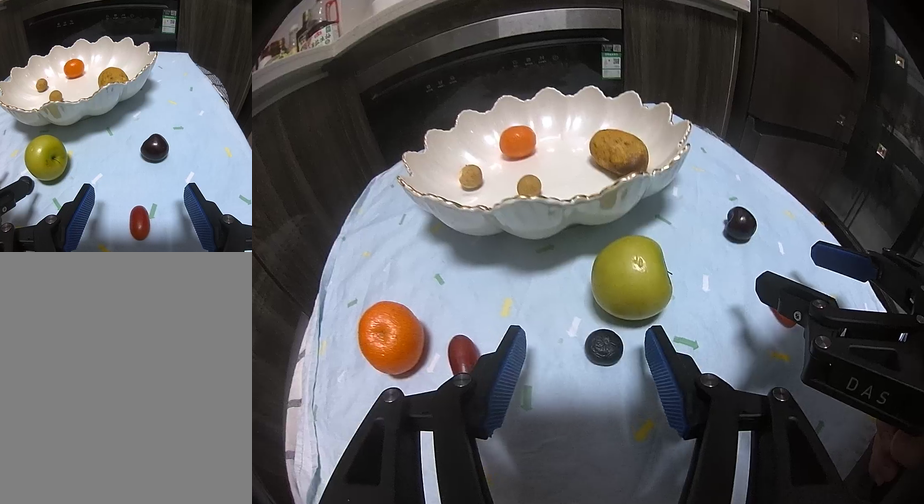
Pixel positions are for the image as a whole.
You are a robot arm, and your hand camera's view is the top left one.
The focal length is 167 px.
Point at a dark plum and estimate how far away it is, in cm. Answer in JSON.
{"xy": [154, 148], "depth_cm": 16.8}
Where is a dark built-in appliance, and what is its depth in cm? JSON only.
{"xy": [109, 23], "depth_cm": 44.4}
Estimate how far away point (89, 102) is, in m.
0.168
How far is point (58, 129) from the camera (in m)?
0.219
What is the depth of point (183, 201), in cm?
14.6
